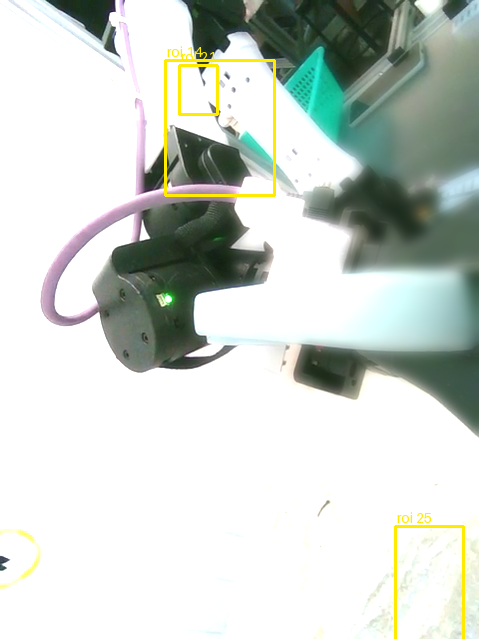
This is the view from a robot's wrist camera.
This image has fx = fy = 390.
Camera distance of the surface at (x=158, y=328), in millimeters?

205

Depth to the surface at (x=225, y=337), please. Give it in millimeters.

99

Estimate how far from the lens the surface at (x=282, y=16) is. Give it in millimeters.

2613

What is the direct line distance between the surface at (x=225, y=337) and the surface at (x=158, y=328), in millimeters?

114

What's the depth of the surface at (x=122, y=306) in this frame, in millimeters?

220

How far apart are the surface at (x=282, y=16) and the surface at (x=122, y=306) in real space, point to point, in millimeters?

3167

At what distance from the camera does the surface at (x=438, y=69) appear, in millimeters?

629

